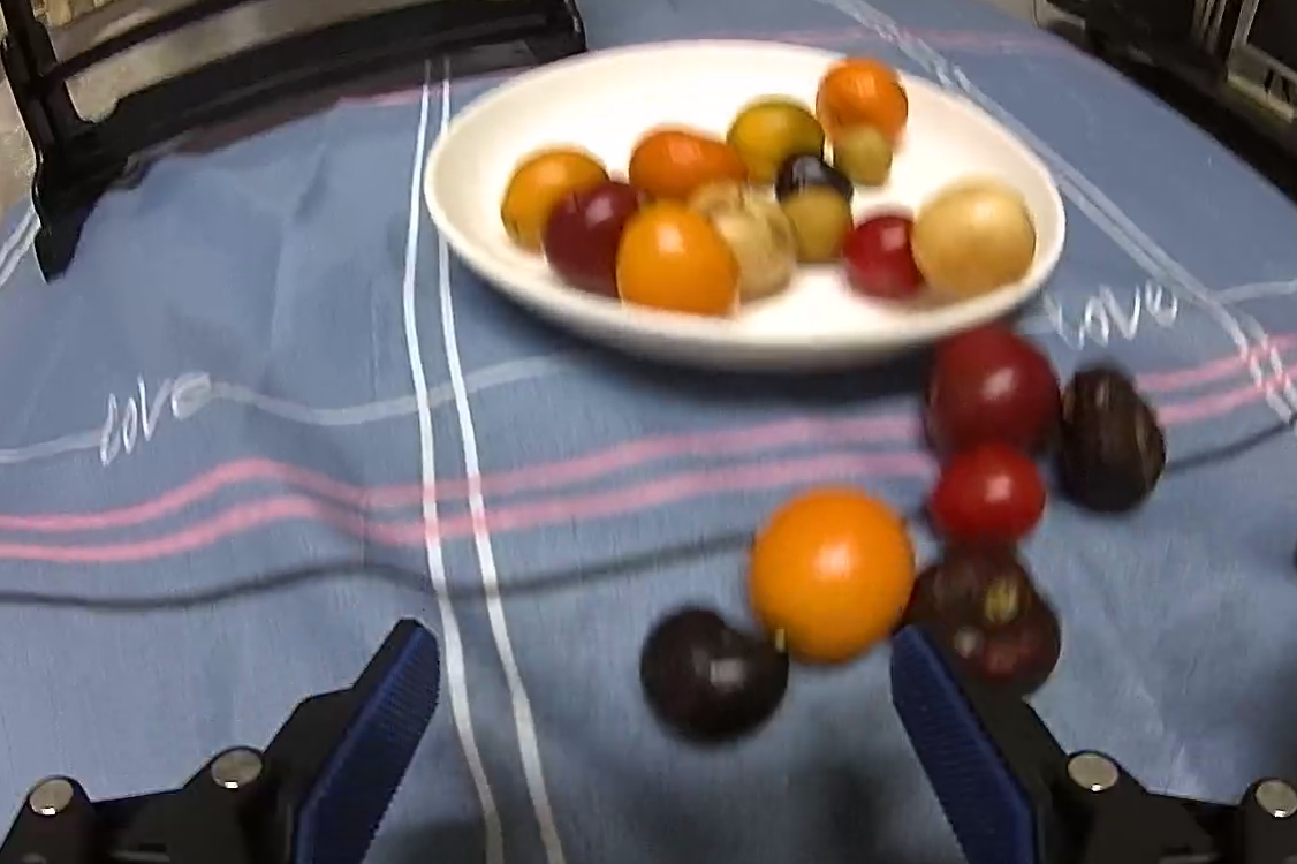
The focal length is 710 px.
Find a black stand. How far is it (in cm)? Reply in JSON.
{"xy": [283, 43], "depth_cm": 33.7}
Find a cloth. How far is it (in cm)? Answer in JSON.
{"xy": [203, 515], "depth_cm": 17.7}
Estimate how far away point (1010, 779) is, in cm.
7.0
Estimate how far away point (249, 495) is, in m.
0.173
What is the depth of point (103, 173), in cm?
33.5
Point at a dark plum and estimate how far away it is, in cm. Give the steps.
Location: (712, 673)
Edge pixels: (642, 648), (776, 710)
Size in pixels = sqrt((776 - 642)^2 + (710 - 648)^2) = 148 px
Actual size ≈ 3.1 cm
Distance = focal length * actual size / size in pixels = 710 * 3.1 / 148 = 14.9 cm
